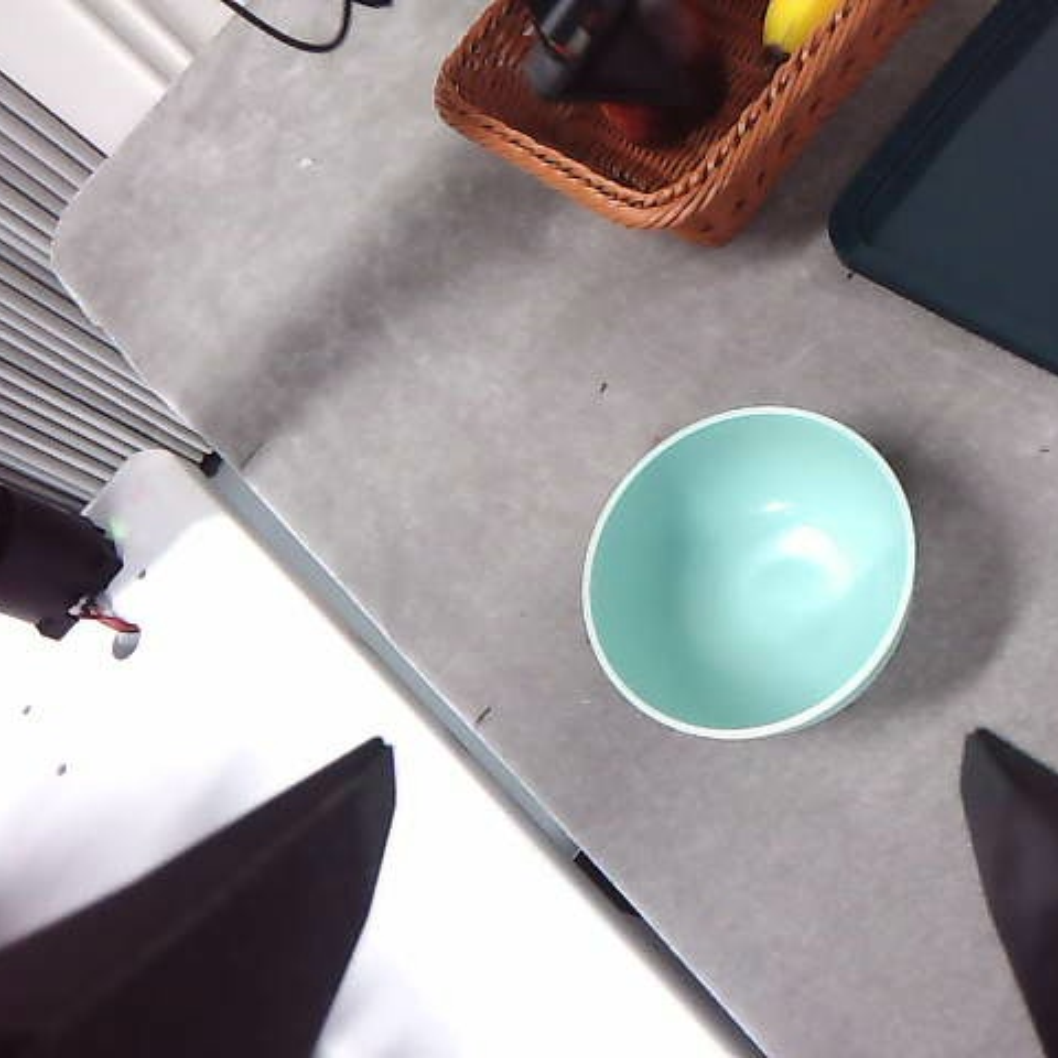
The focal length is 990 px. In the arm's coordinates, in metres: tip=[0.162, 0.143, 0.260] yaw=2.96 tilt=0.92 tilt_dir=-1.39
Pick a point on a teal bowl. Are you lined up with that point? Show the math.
Teal bowl: at (752, 552)
Going straight down, the gripper lands at: (986, 935)
Offset right in the picture ~ -0.070 m
Offset up in the picture ~ 0.141 m
Picture right, in the arm's axes = (cos(yaw), sin(yaw)) = (cos(2.96), sin(2.96)) = (-0.984, 0.181)
Picture up, in the arm's axes = (-sin(yaw), cos(yaw)) = (-0.181, -0.984)
Move = offset right * picture right + offset up * picture up = -0.070 * (-0.984, 0.181) + 0.141 * (-0.181, -0.984) = (0.043, -0.151) m
Target = tip + move = (0.162, 0.143) + (0.043, -0.151) = (0.205, -0.008) m
Length of the move = sqrt(0.043**2 + (-0.151)**2) = 0.157 m
Lined up (within 0.02 m)? 0.157 >= 0.02, so no
